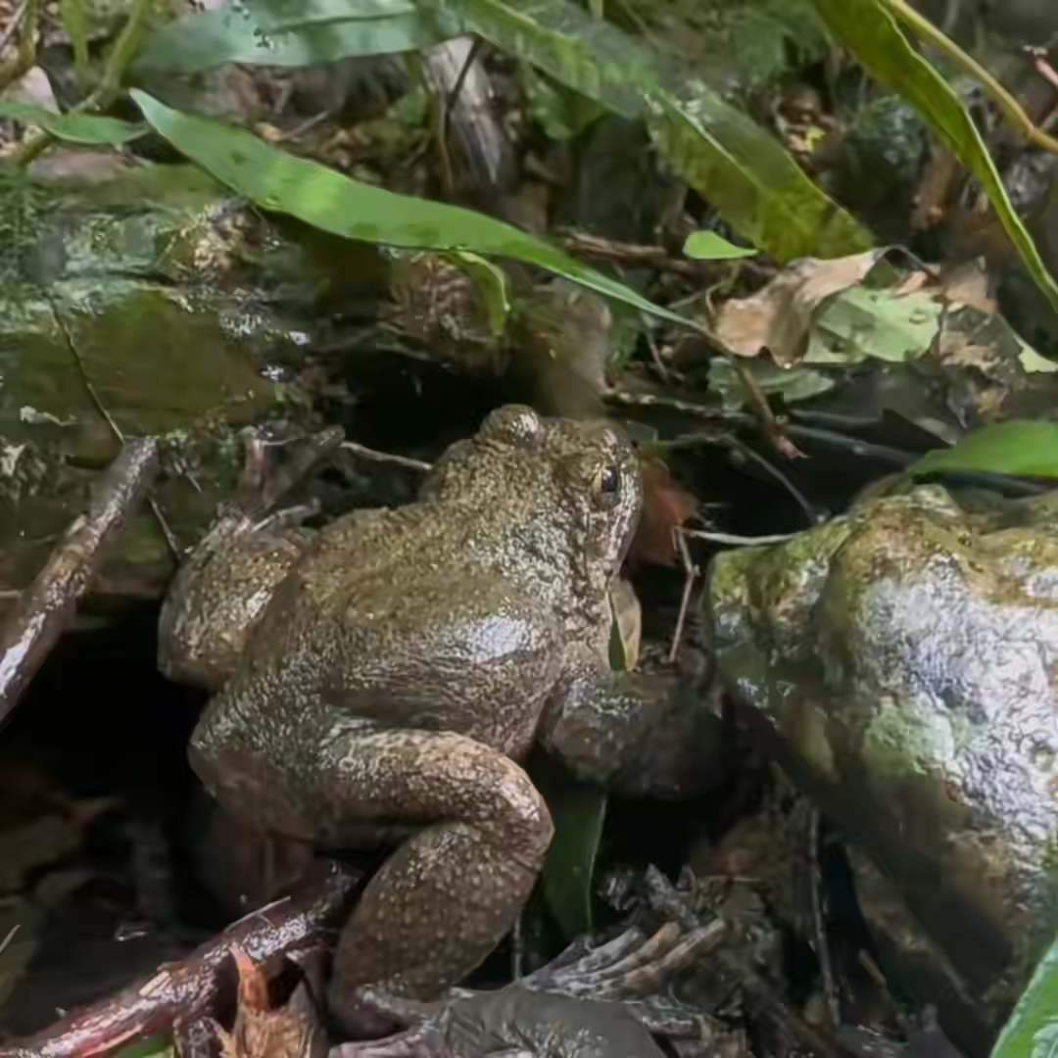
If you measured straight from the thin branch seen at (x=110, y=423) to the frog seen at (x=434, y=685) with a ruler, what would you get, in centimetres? 6.9
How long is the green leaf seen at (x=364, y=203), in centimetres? 8.3
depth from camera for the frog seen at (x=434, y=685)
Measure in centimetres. 27.9
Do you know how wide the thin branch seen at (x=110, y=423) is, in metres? 0.001
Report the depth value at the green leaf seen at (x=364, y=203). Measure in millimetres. 295
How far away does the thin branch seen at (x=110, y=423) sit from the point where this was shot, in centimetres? 31.2
